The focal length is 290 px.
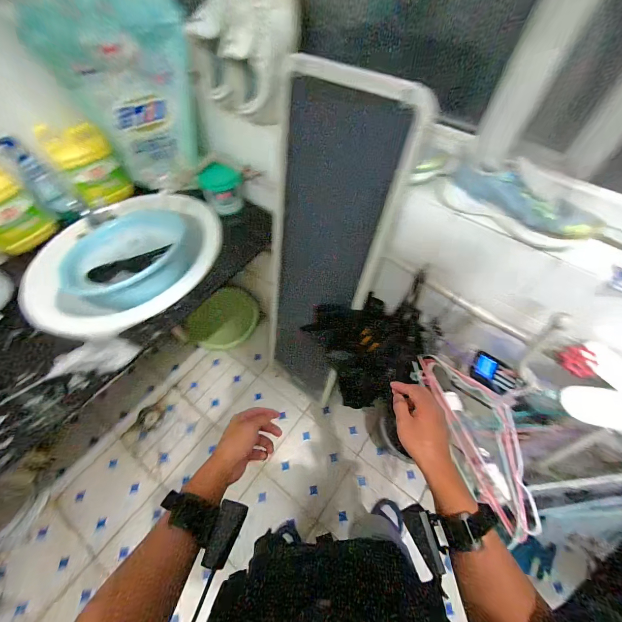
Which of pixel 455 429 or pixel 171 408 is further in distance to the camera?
pixel 171 408

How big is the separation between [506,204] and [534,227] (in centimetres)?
6.6

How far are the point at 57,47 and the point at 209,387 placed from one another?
1.257m

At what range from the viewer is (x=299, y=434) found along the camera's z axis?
52.10 inches

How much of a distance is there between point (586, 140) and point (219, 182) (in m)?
0.867

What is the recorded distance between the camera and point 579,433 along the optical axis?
2.065 feet

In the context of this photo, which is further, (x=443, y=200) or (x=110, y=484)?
(x=110, y=484)

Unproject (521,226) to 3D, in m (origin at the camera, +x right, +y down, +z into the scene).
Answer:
(0.397, -0.160, 0.554)

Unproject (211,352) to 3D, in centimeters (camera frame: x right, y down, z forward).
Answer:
(-51.0, 21.2, 150.5)

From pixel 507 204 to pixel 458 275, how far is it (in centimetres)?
21.6

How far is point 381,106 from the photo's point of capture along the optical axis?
54.3 cm

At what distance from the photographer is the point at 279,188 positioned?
2.627 ft

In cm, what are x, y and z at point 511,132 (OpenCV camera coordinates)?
(35.0, -31.1, 51.2)

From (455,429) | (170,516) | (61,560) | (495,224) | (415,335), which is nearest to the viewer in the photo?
(170,516)

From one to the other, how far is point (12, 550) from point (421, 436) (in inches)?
61.37

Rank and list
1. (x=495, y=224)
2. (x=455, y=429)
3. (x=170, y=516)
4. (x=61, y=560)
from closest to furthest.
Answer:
(x=170, y=516), (x=495, y=224), (x=455, y=429), (x=61, y=560)

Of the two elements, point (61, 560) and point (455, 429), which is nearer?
point (455, 429)

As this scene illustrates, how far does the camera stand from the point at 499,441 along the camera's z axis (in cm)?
60.1

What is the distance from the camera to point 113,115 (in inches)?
31.10

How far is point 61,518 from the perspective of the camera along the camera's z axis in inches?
45.39

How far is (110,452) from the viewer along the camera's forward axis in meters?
1.267

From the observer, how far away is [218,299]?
149.8 cm

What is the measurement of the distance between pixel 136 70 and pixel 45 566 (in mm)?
1670
